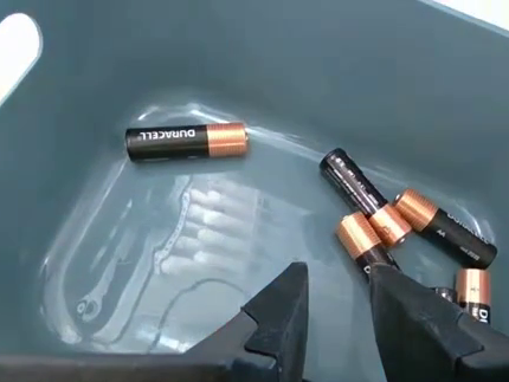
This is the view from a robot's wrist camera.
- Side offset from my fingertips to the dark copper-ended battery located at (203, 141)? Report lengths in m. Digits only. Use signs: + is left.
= 0.053
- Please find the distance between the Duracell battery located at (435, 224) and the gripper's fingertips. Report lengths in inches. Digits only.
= 3.0
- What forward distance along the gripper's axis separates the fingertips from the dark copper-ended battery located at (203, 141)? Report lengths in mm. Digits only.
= 65
